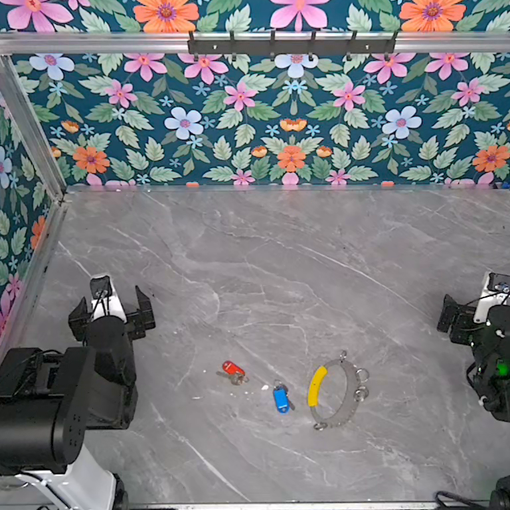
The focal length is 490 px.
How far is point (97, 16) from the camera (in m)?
0.924
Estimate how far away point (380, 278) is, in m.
1.074
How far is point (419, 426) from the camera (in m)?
0.868
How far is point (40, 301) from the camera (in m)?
1.042
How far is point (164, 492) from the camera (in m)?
0.802
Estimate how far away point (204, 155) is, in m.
1.193
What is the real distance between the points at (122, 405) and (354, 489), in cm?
40.7
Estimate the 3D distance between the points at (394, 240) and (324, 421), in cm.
46.0
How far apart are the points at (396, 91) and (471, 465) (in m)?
0.744
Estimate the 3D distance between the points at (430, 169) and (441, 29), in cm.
37.7
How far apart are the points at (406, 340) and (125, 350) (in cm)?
54.8
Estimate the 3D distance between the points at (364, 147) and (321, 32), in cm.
32.0
